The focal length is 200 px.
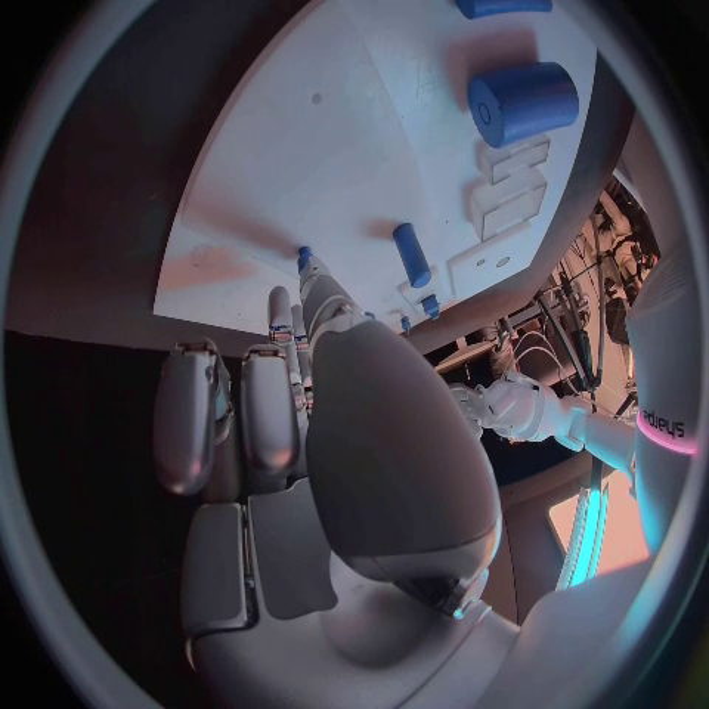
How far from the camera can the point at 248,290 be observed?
163mm

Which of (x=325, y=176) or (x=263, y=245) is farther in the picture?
(x=263, y=245)

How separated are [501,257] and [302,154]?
10.47 inches

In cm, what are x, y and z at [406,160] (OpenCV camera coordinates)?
(3.5, -9.5, 9.7)

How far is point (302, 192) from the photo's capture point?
102 mm

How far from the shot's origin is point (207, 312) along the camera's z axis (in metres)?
0.166

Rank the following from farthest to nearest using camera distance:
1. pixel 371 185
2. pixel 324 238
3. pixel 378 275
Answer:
1. pixel 378 275
2. pixel 324 238
3. pixel 371 185

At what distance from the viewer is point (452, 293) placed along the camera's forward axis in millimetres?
288

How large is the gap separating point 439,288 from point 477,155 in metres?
0.172

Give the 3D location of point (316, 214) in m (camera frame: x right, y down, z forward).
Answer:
(-0.022, -0.074, 0.120)

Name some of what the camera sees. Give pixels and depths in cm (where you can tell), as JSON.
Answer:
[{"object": "peg", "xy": [412, 256], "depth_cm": 12.9}, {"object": "cylinder", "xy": [526, 101]}]

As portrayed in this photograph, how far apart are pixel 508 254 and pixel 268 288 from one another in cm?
30.5

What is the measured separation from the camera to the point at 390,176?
0.106m

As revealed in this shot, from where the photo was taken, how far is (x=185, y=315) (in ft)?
0.507

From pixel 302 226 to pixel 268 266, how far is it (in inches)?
1.65

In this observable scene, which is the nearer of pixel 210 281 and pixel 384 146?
pixel 384 146

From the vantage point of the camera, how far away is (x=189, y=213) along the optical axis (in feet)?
0.270

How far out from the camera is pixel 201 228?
0.308 ft
